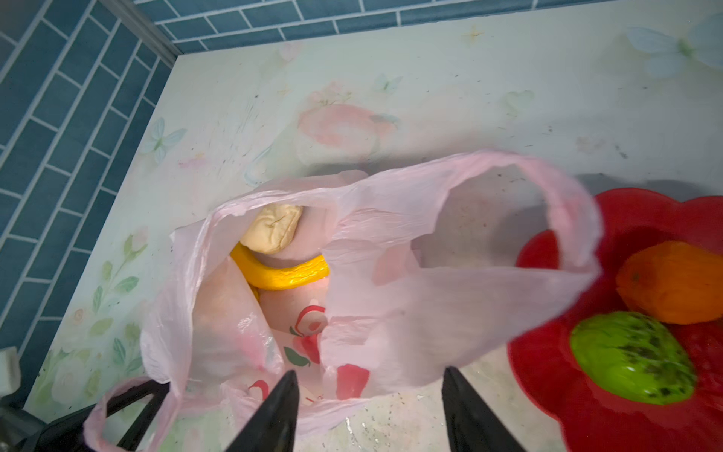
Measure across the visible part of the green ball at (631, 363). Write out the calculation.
Physical span ≈ 6.4 cm
Endpoints: (619, 396), (650, 317)
Span in pixels = sqrt((650 - 619)^2 + (396 - 317)^2) = 85 px
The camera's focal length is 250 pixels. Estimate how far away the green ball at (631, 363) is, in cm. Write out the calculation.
Depth = focal length * physical span / span in pixels = 250 * 6.4 / 85 = 18.8 cm
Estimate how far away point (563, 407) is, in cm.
22.5
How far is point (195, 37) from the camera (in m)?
0.584
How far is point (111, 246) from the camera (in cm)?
47.9
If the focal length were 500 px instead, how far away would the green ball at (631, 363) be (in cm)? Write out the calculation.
Depth = focal length * physical span / span in pixels = 500 * 6.4 / 85 = 37.6 cm
